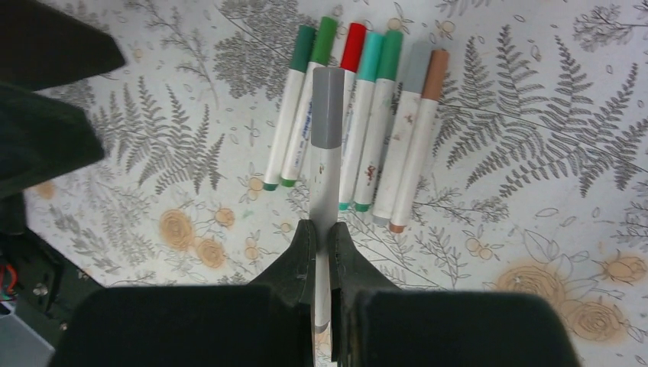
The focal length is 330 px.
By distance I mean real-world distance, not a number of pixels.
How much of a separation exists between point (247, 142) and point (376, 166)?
4.21 inches

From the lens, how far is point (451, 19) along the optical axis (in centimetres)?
20.7

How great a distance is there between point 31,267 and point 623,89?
0.552 m

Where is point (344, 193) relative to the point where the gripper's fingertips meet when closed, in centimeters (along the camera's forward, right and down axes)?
(8.8, 1.3, -1.4)

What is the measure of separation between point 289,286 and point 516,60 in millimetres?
202

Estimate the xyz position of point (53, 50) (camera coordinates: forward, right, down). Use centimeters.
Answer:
(13.5, -11.3, -5.6)

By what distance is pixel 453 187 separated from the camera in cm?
22.4

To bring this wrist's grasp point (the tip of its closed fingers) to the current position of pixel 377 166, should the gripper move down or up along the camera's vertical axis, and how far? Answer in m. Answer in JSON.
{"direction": "up", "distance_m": 0.033}

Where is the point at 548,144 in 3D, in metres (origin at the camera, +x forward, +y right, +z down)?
(0.202, 0.137, -0.026)

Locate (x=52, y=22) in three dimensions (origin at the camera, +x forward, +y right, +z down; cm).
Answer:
(13.1, -11.0, -6.6)

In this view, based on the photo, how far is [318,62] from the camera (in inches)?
8.94

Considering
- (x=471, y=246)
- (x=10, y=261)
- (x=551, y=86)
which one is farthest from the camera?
(x=10, y=261)

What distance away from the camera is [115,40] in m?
0.144

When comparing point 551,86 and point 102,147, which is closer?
point 102,147

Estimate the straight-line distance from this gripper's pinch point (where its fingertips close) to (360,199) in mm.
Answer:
89

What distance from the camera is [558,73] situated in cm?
19.5

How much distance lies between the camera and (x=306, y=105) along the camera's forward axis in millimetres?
235

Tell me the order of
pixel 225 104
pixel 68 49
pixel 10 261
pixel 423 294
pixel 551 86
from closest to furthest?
pixel 423 294 → pixel 68 49 → pixel 551 86 → pixel 225 104 → pixel 10 261

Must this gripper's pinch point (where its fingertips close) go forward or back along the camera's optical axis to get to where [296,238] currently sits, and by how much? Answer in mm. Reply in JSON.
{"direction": "back", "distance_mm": 36}

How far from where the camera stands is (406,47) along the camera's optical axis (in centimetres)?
21.8

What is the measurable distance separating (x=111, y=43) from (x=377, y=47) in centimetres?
14.9

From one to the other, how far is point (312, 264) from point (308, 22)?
0.652 feet

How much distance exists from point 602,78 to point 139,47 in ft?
1.114

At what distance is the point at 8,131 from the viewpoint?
0.067 m

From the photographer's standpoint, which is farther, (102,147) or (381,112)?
(381,112)

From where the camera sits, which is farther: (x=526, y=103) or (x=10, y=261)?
(x=10, y=261)

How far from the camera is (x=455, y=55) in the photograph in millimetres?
210
